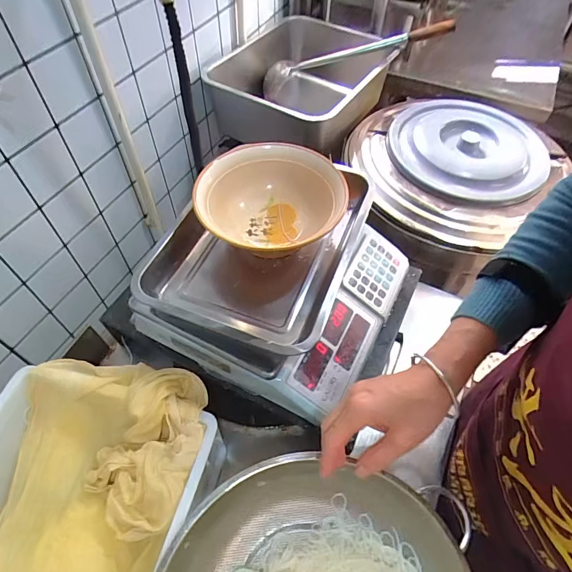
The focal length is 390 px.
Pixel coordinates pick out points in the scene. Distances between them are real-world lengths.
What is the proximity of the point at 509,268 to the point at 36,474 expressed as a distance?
0.66 m

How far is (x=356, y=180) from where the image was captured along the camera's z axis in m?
0.64

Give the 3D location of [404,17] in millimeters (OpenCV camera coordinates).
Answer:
(334, -757, 1108)

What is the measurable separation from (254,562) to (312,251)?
1.354ft

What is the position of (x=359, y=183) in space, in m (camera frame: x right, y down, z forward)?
(0.118, -0.165, 0.636)

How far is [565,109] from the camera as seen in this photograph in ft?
6.66

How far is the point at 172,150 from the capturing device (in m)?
0.95

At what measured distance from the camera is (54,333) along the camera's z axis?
82.2cm

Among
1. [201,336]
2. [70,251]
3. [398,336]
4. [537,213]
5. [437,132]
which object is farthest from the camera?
[437,132]

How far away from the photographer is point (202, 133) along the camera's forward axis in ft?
3.37

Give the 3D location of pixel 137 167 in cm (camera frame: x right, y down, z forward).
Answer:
(-31.9, -25.3, 84.2)

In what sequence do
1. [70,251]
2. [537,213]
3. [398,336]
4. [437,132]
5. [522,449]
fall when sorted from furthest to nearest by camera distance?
[437,132], [70,251], [398,336], [537,213], [522,449]

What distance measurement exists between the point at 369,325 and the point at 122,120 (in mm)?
598

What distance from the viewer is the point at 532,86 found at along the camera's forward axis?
108.9cm

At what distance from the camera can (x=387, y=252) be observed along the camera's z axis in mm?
652

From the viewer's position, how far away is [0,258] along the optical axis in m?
0.65

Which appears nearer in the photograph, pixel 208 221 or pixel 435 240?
pixel 208 221

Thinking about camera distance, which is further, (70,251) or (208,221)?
(70,251)

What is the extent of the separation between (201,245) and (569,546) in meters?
0.51

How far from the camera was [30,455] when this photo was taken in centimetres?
56.3

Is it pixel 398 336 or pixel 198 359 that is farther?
pixel 398 336

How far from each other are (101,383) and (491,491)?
1.642ft

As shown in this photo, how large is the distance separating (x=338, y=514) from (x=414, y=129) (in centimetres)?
78.8
